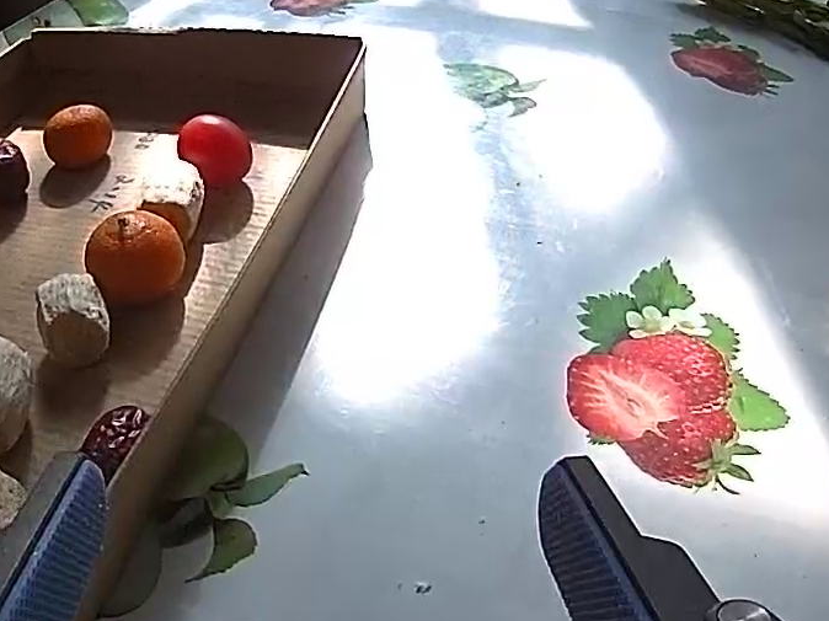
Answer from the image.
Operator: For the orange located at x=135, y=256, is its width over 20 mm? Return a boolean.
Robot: true
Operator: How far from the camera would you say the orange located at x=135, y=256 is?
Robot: Maybe 24.9 cm.
